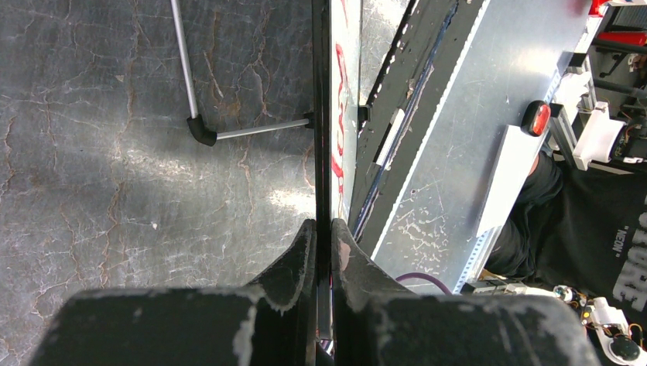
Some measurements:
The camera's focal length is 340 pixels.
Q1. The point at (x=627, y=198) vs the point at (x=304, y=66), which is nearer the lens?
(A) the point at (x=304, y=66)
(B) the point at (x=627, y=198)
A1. A

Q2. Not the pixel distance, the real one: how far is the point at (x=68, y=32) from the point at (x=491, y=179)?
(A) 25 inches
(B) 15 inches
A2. A

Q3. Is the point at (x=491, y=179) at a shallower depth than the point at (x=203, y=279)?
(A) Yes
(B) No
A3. B

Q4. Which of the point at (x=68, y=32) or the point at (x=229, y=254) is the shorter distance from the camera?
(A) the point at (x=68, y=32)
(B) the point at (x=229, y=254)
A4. A

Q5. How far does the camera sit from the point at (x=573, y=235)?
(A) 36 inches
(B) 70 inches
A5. A

